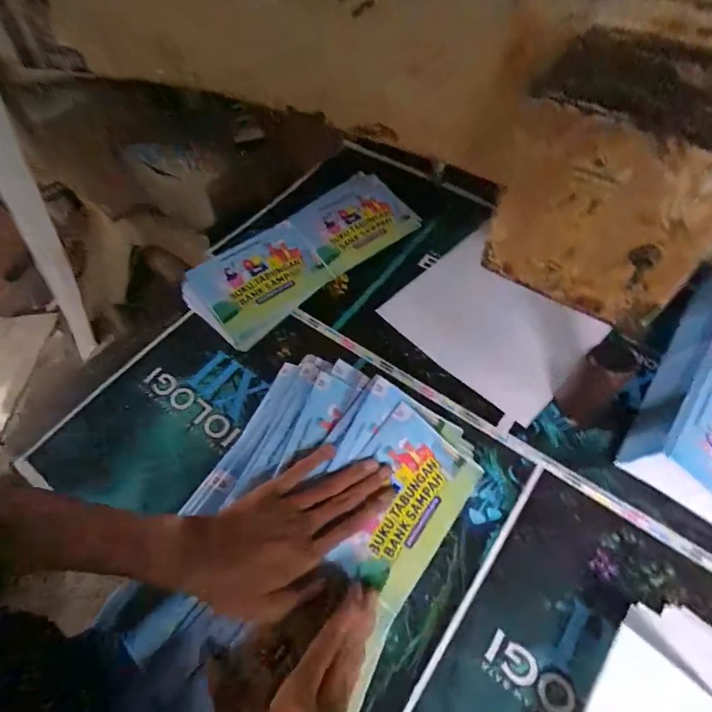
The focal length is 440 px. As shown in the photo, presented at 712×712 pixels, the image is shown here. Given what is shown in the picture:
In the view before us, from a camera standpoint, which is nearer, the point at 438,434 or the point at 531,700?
the point at 531,700

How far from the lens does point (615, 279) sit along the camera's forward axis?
279mm

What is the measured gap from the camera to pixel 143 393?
0.490 meters

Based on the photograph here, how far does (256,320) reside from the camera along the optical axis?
533mm

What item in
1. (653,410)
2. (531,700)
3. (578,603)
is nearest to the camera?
(531,700)

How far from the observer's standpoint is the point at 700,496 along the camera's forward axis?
37.7cm

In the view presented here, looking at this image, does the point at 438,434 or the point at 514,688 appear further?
the point at 438,434

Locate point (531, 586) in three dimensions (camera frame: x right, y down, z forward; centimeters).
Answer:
(15.2, 20.0, 37.7)

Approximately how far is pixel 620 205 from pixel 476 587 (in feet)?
1.042

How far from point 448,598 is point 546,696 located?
94 millimetres

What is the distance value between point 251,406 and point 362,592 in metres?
0.219

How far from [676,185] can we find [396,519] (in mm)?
324

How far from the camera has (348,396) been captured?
439 millimetres

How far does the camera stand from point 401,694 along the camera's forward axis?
341 millimetres

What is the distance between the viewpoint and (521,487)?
420 millimetres

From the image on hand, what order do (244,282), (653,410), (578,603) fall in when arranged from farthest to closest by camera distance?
(244,282), (653,410), (578,603)

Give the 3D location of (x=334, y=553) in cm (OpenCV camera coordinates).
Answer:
(-1.8, 16.9, 37.2)

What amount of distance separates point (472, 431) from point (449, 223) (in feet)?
0.900

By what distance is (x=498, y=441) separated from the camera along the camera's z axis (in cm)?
44.7

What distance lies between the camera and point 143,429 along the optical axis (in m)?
0.465

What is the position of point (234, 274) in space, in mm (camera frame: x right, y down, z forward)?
(-151, -101, 541)

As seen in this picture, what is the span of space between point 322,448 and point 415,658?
186mm
